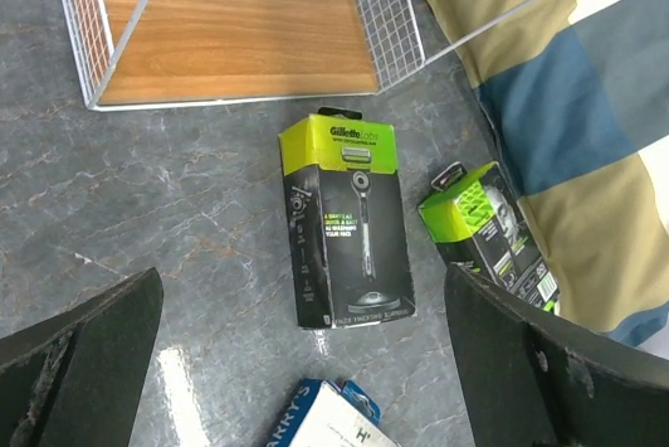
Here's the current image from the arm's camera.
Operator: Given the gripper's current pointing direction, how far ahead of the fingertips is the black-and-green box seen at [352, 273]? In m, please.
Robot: 0.151
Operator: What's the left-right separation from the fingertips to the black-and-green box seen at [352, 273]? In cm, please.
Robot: right 4.0
